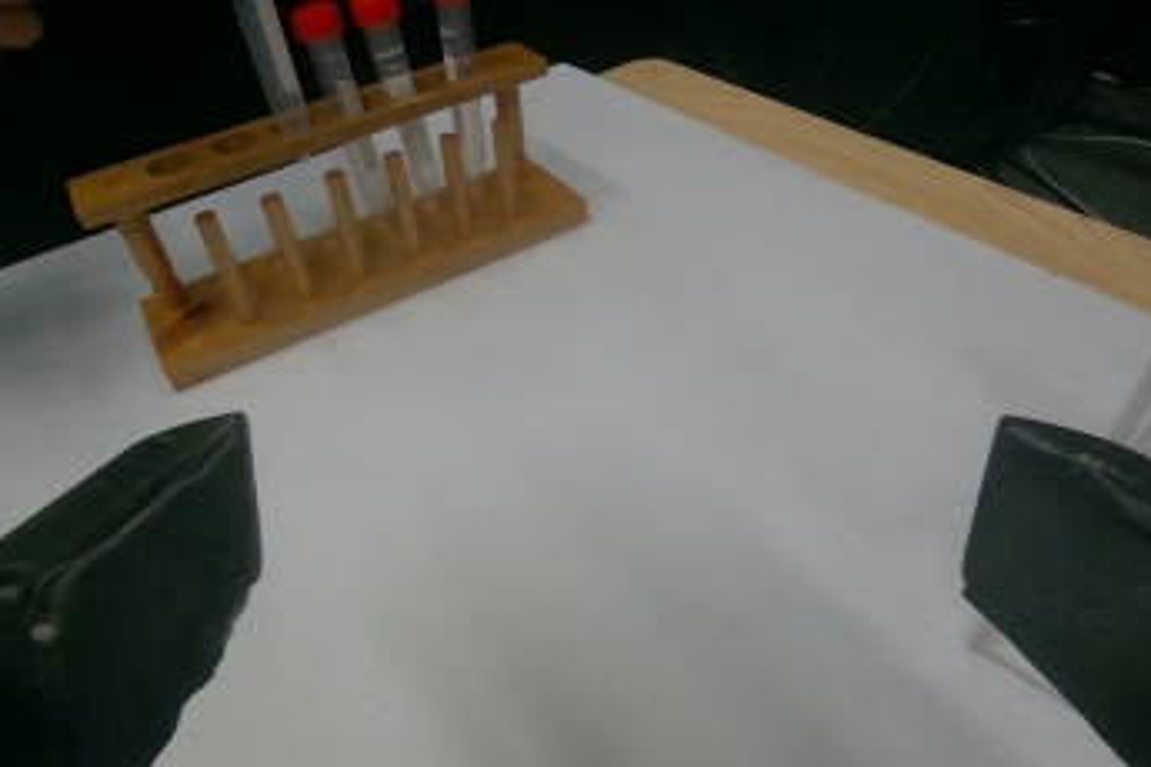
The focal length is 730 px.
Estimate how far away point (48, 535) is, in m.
0.061
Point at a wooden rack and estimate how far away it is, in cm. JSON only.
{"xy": [225, 318], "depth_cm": 36.3}
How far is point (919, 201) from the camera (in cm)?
44.6
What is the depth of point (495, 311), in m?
0.373
